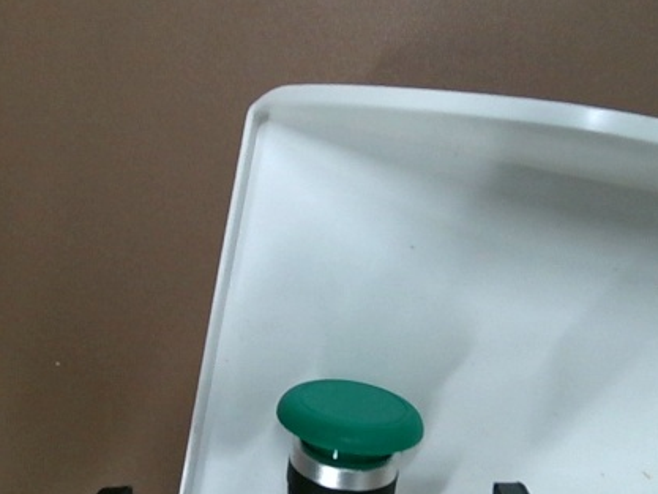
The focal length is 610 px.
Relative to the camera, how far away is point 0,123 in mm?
259

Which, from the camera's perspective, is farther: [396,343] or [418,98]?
[396,343]

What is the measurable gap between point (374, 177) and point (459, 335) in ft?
0.166

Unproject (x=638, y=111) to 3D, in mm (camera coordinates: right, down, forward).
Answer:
(126, -55, 245)

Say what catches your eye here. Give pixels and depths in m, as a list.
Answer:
- button [347, 437]: 0.144 m
- drawer wall [218, 366]: 0.171 m

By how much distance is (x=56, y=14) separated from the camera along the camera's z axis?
0.255 metres

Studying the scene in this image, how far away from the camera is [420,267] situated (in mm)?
172

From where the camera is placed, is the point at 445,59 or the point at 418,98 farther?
the point at 445,59

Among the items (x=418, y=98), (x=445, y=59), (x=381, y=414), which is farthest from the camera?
(x=445, y=59)

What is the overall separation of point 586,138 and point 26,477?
267 millimetres

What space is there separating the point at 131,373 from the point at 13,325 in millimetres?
55

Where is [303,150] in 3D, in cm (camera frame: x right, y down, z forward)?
(-0.7, -2.7, 17.1)

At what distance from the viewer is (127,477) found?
266mm

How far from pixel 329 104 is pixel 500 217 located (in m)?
0.060

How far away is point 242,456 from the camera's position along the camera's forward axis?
17.2cm

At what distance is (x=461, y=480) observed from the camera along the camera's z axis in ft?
0.567

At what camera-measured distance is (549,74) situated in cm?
24.6

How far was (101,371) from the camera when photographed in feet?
0.865
